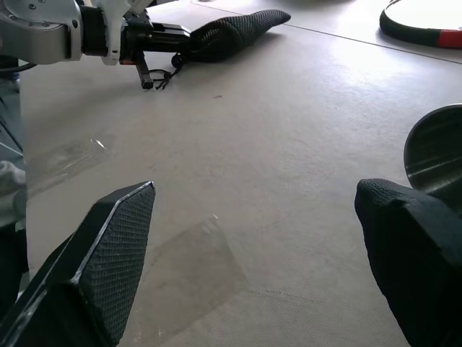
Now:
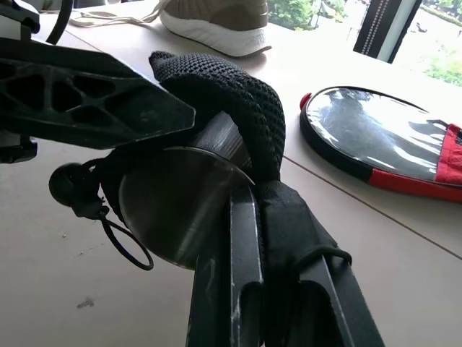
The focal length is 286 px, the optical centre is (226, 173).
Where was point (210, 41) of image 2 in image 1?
out of view
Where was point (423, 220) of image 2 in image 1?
out of view
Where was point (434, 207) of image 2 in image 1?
out of view
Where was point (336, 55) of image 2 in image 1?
out of view
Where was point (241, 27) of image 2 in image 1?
out of view
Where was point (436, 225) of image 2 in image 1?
out of view
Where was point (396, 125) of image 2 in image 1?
out of view
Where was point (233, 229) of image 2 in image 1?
on the gripper
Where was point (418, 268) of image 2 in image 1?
out of view
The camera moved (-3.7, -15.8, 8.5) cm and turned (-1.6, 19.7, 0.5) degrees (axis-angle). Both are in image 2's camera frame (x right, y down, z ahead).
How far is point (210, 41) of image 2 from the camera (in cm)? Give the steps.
Same point in image 1: out of view, so can't triangulate
Depth by eye ≈ 50.7 cm
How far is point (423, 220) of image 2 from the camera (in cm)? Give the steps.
Same point in image 1: out of view, so can't triangulate
Depth by eye ≈ 26.9 cm
